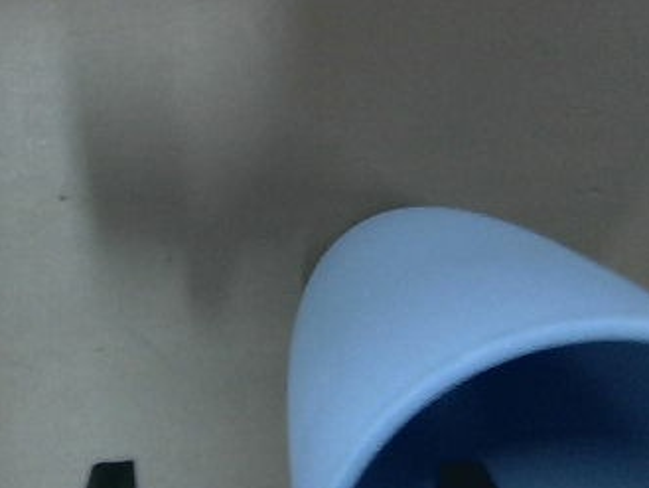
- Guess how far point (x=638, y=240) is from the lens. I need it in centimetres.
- 23.9 centimetres
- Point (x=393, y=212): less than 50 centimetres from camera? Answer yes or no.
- yes
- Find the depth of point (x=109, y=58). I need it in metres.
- 0.205 metres
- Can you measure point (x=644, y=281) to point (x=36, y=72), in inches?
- 6.3 inches
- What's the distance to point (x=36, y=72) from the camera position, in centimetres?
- 20.4 centimetres
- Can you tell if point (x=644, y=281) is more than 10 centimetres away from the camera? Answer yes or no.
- yes
